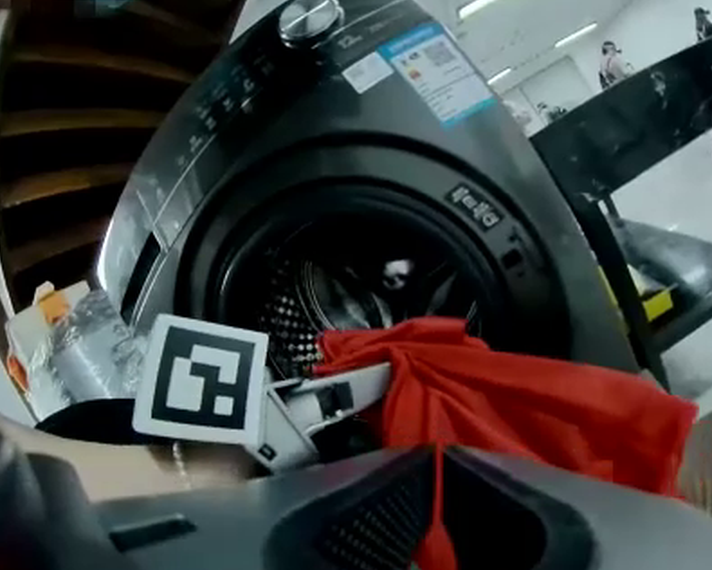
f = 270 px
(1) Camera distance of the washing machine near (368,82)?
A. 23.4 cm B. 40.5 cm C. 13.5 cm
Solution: A
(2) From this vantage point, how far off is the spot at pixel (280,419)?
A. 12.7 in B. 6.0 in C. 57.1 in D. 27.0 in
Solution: B
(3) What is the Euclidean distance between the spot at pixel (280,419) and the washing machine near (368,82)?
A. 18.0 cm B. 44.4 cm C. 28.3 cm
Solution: C
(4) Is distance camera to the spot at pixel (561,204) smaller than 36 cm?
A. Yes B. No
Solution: A
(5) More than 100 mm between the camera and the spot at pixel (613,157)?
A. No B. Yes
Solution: B
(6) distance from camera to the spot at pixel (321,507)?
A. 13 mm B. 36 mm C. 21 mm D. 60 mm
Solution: D
